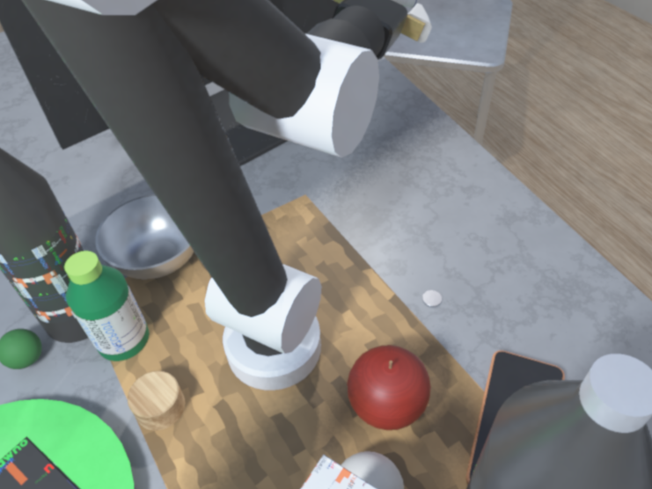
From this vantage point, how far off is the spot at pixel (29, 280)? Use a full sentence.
Looking through the camera, the spot at pixel (29, 280) is about 55.9 centimetres away.
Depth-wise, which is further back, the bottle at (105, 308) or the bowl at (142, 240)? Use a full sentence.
In terms of distance to the camera, between the bottle at (105, 308) and the bowl at (142, 240) the larger belongs to the bowl.
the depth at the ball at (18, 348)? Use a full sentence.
Measured from the camera, the ball at (18, 348) is 59.8 centimetres away.
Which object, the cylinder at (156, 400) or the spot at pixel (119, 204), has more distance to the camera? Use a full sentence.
Comparing the spot at pixel (119, 204) and the cylinder at (156, 400), the more distant object is the spot at pixel (119, 204).
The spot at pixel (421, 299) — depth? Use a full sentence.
The distance between the lens and the spot at pixel (421, 299) is 66.5 centimetres.
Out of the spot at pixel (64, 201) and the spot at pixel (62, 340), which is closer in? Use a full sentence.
Comparing the spot at pixel (64, 201) and the spot at pixel (62, 340), the smaller distance from the camera belongs to the spot at pixel (62, 340).
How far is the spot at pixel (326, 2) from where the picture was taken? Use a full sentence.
Relative to the camera, the spot at pixel (326, 2) sits at a depth of 86.3 centimetres.
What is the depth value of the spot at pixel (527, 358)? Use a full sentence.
The distance from the camera to the spot at pixel (527, 358) comes out to 60.0 centimetres.
